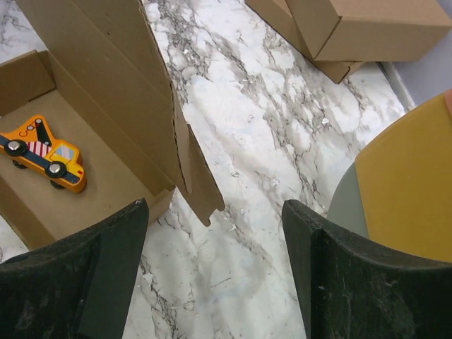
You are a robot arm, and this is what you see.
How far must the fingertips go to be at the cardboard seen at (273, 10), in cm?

37.1 centimetres

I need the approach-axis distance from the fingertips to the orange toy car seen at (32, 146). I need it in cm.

9.4 centimetres

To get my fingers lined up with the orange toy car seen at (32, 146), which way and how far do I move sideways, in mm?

165 millimetres to the left

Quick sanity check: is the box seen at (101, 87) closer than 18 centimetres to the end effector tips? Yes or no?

Yes

